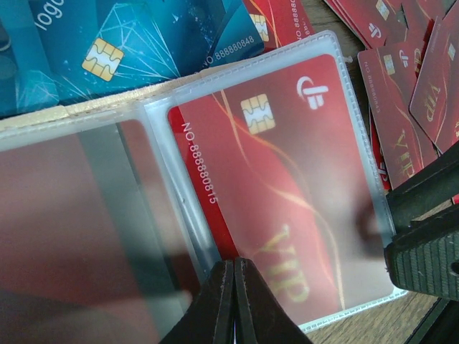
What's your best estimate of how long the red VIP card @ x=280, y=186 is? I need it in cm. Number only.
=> 8.6
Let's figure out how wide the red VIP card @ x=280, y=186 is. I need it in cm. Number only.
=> 5.6
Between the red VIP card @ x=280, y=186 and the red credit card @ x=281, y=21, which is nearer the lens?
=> red VIP card
